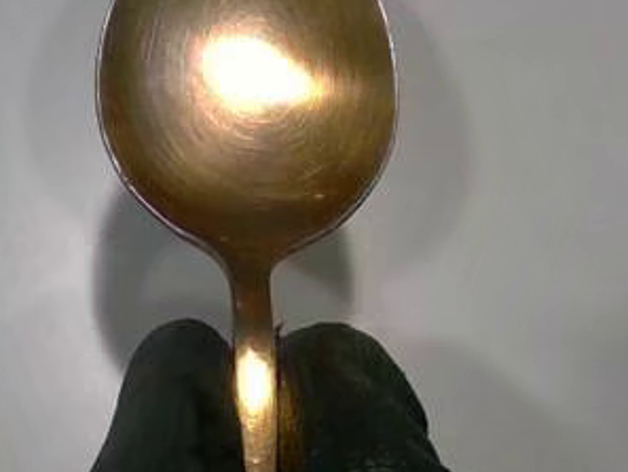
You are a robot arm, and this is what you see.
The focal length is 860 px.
What is the distance between the camera and the spoon at column 246, row 62, in cm?

12 cm.

Let me know the depth of the point at column 318, row 77. (Unit: cm)

12 cm.

Has the point at column 163, row 142 got more than 7 cm of space between it and the camera? Answer yes or no.

Yes.

What is the depth value of the point at column 269, row 83, in cm?

12 cm.

If I'm looking through this camera, how far away is the point at column 326, row 96, in cm?

12 cm.

Give me the range from the camera to the point at column 303, row 28. (Unit: cm)

12 cm.

Depth of the point at column 290, row 240 from the viewer, in cm?

12 cm.

Estimate depth: the point at column 349, row 39. (Unit: cm)

12 cm.

